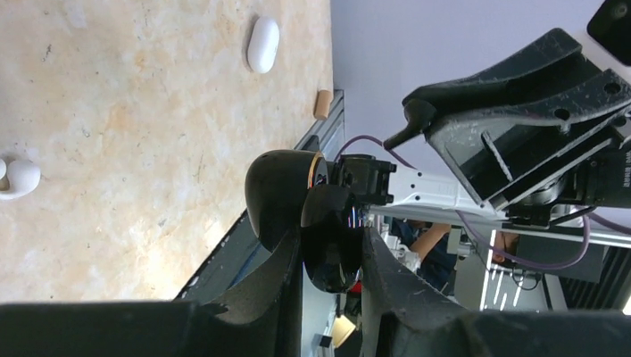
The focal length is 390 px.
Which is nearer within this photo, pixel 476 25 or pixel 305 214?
pixel 305 214

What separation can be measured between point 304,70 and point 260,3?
182 mm

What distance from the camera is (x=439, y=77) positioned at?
2.563 ft

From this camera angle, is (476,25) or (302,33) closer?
(302,33)

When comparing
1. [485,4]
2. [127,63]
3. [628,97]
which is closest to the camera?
[628,97]

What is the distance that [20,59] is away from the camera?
214 mm

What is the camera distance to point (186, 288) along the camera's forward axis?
0.382 m

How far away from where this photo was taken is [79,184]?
0.838 feet

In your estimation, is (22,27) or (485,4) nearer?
(22,27)

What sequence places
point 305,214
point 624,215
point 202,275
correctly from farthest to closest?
point 624,215, point 202,275, point 305,214

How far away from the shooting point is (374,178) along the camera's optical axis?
0.561 m

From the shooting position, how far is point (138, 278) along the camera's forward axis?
31.6 centimetres

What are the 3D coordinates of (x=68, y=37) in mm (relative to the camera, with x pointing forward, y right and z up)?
(237, -147, 84)

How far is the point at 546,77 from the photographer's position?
22.0cm

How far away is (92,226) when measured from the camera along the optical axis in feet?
0.879

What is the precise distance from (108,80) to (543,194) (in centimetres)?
32.6

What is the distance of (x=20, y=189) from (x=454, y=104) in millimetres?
232

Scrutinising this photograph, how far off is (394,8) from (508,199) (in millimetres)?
615

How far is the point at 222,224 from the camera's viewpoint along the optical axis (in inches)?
17.19

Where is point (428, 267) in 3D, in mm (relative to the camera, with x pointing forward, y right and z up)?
(1531, 459, -359)

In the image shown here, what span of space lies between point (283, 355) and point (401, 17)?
77.4 cm

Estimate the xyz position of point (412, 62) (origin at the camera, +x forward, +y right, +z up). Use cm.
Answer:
(78.5, 20.0, 23.7)

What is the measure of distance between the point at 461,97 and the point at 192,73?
249 mm
